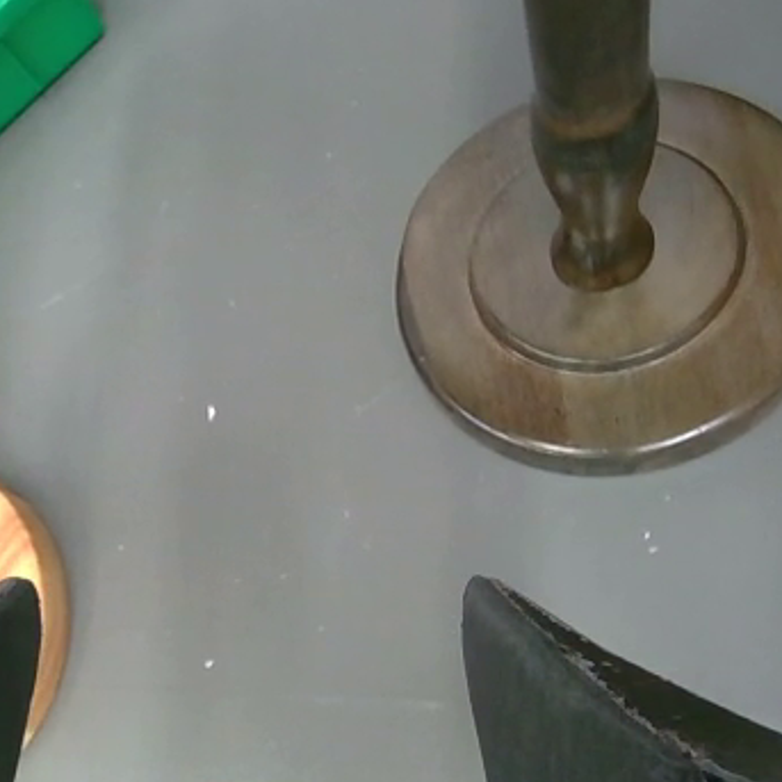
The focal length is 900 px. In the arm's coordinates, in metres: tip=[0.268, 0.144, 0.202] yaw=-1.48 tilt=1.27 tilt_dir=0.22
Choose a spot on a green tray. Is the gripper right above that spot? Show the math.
Green tray: at (10, 23)
Going straight down, the gripper lands at: (460, 718)
Gap right in the picture ≈ -0.181 m
Gap up in the picture ≈ 0.327 m
Picture right, in the arm's axes = (cos(yaw), sin(yaw)) = (cos(-1.48), sin(-1.48)) = (0.091, -0.996)
Picture up, in the arm's axes = (-sin(yaw), cos(yaw)) = (0.996, 0.091)
Move = gap right × picture right + gap up × picture up = -0.181 × (0.091, -0.996) + 0.327 × (0.996, 0.091) = (0.309, 0.210) m
Target = tip + move = (0.268, 0.144) + (0.309, 0.210) = (0.577, 0.354) m
Distance to move = √(0.309² + 0.210²) = 0.374 m
Lined up (within 0.02 m)? 0.374 ≥ 0.02, so no
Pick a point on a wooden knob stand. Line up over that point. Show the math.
Wooden knob stand: at (623, 263)
Going straight down, the gripper lands at: (460, 718)
Gap right in the picture ≈ 0.074 m
Gap up in the picture ≈ 0.143 m
Picture right, in the arm's axes = (cos(yaw), sin(yaw)) = (cos(-1.48), sin(-1.48)) = (0.091, -0.996)
Picture up, in the arm's axes = (-sin(yaw), cos(yaw)) = (0.996, 0.091)
Move = gap right × picture right + gap up × picture up = 0.074 × (0.091, -0.996) + 0.143 × (0.996, 0.091) = (0.149, -0.061) m
Target = tip + move = (0.268, 0.144) + (0.149, -0.061) = (0.417, 0.083) m
Distance to move = √(0.149² + (-0.061)²) = 0.161 m
Lined up already (within 0.02 m)? 0.161 ≥ 0.02, so no
